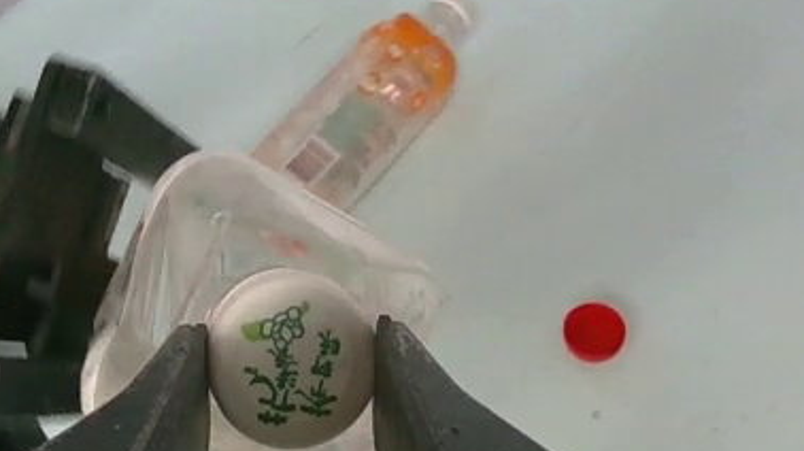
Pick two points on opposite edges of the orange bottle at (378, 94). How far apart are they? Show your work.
Actual size ≈ 6.7 cm
Edges: (341, 60), (419, 133)
Apparent size = √((419 - 341)² + (133 - 60)²) = 107 px
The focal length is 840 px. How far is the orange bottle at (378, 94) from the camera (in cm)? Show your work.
Distance from the camera = focal length × actual size / apparent size = 840 × 6.7 / 107 = 52.6 cm
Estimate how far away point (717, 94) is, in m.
0.502
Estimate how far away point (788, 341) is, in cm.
42.6
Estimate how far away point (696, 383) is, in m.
0.430
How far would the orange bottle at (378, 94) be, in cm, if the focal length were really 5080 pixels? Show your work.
Distance from the camera = focal length × actual size / apparent size = 5080 × 6.7 / 107 = 318.1 cm
